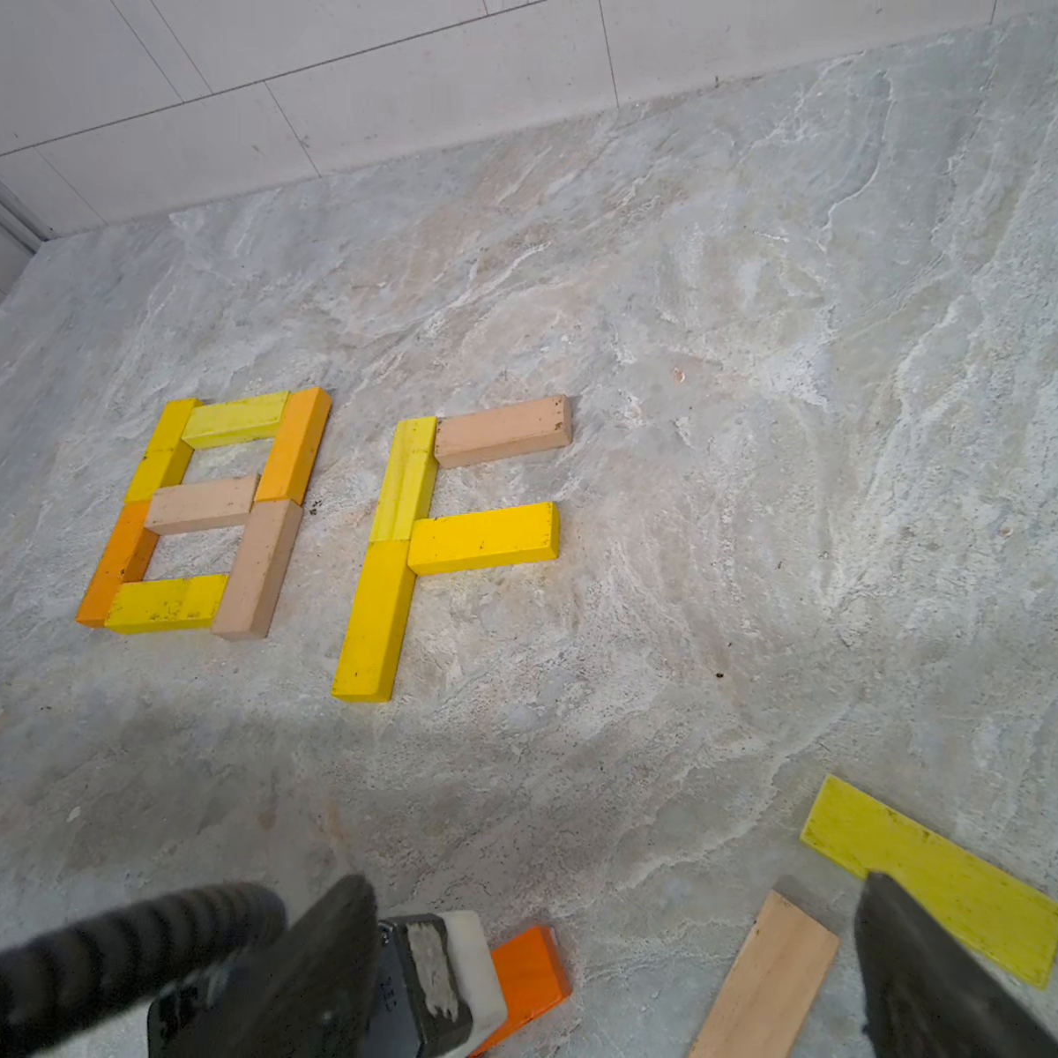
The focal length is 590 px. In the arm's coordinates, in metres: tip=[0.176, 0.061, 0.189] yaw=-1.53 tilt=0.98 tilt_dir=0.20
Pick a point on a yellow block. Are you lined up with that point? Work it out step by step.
Yellow block: pixel (935, 879)
Spot straight below the gripper: (712, 908)
Offset right in the image: about 0.088 m
Offset up in the image: about 0.009 m
Image right, in the arm's axes = (cos(yaw), sin(yaw)) = (cos(-1.53), sin(-1.53)) = (0.041, -0.999)
Image up, in the arm's axes = (-sin(yaw), cos(yaw)) = (0.999, 0.041)
Move = offset right * image right + offset up * image up = 0.088 * (0.041, -0.999) + 0.009 * (0.999, 0.041) = (0.013, -0.088) m
New position = tip + move = (0.176, 0.061) + (0.013, -0.088) = (0.189, -0.027) m
Distance to move = sqrt(0.013^2 + (-0.088)^2) = 0.089 m
Lined up (within 0.02 m)? 0.089 >= 0.02, so no
